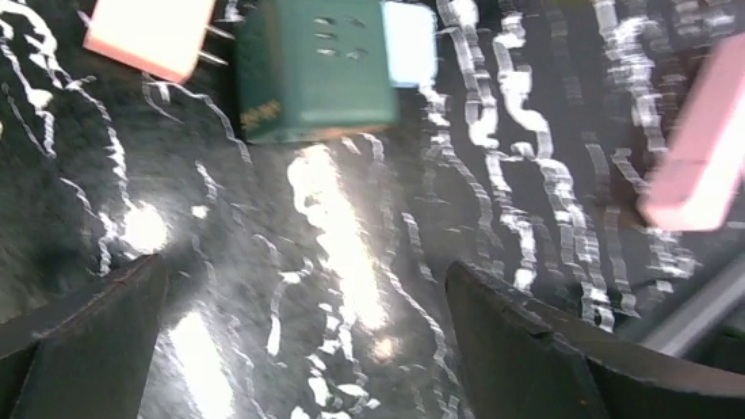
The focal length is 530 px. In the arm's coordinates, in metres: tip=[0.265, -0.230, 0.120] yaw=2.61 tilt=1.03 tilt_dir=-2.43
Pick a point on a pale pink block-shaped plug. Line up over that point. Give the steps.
Pale pink block-shaped plug: at (153, 11)
Spot straight below the gripper: (196, 263)
Offset right in the image ≈ -0.029 m
Offset up in the image ≈ 0.103 m
Image right, in the arm's axes = (cos(yaw), sin(yaw)) = (cos(2.61), sin(2.61)) = (-0.862, 0.507)
Image up, in the arm's axes = (-sin(yaw), cos(yaw)) = (-0.507, -0.862)
Move = offset right × image right + offset up × image up = -0.029 × (-0.862, 0.507) + 0.103 × (-0.507, -0.862) = (-0.027, -0.103) m
Target = tip + move = (0.265, -0.230) + (-0.027, -0.103) = (0.238, -0.333) m
Length of the move = √((-0.027)² + (-0.103)²) = 0.106 m
Already lined up (within 0.02 m)? 0.106 ≥ 0.02, so no
